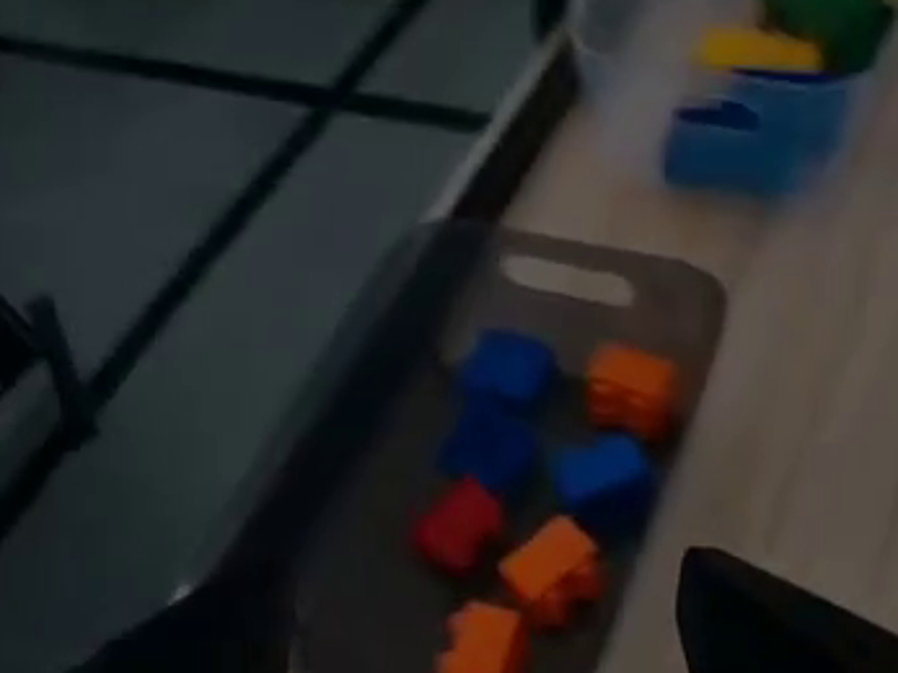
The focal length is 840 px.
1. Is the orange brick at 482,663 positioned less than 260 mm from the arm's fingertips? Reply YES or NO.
YES.
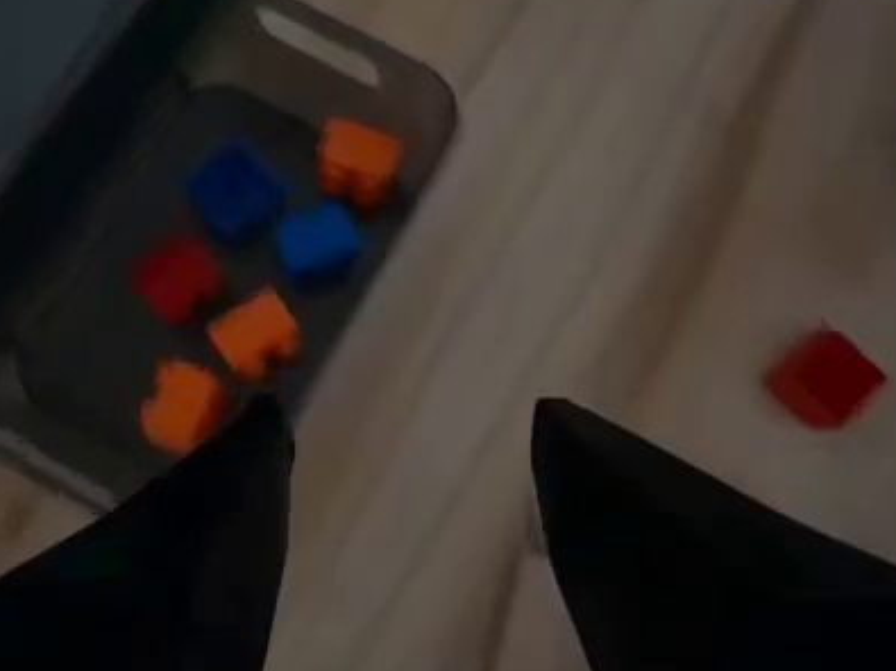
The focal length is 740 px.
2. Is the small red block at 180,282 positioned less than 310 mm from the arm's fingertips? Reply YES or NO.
YES.
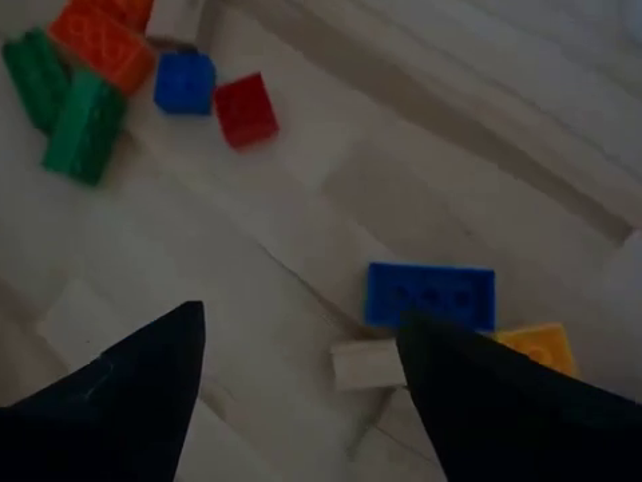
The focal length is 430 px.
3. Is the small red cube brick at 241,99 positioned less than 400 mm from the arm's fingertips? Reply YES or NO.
YES.
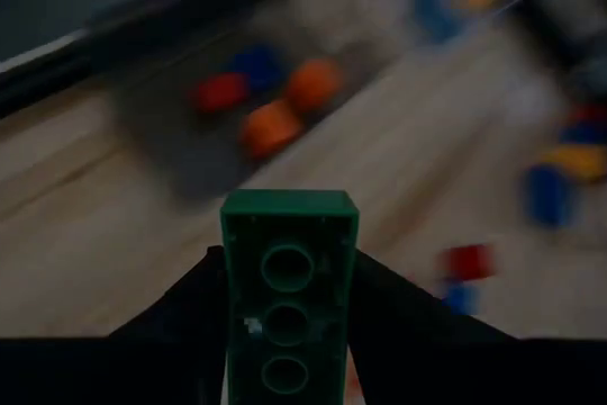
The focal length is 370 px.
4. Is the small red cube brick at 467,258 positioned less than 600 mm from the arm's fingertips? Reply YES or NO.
YES.
